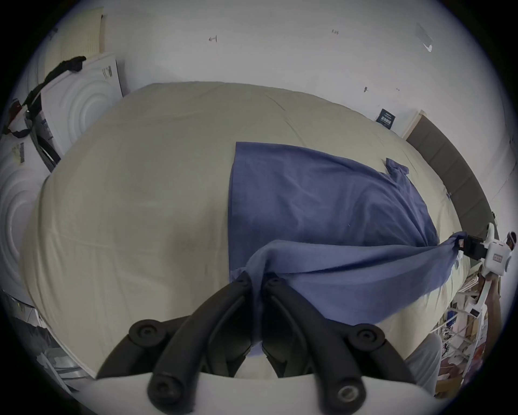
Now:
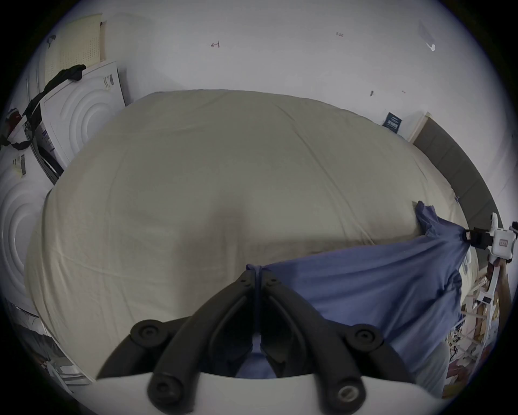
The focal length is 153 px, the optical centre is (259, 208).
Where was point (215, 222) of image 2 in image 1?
[210, 208]
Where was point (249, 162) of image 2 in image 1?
[243, 151]
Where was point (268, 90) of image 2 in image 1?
[263, 84]
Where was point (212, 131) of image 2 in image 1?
[207, 122]
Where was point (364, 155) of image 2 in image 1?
[355, 148]
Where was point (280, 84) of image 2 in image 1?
[275, 78]
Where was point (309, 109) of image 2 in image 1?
[303, 103]
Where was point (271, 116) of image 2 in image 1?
[265, 109]
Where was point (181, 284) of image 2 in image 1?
[176, 268]
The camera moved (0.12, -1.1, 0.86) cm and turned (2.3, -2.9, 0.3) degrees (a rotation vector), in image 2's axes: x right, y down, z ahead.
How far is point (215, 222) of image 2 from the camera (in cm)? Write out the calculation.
Match in image 1: (210, 208)
Lens distortion: small
Corrected for the turn = (210, 208) rotated by (-2.3, 2.9, -0.3) degrees = (218, 214)
Parallax in y = 214 - 222 = -8 px, too small to triangulate
Depth by eye ≈ 20.6 cm
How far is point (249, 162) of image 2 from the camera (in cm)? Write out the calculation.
Match in image 1: (243, 151)
Lens distortion: small
Corrected for the turn = (243, 151) rotated by (-2.3, 2.9, -0.3) degrees = (251, 158)
Parallax in y = 158 - 162 = -4 px, too small to triangulate
Depth by eye ≈ 28.1 cm
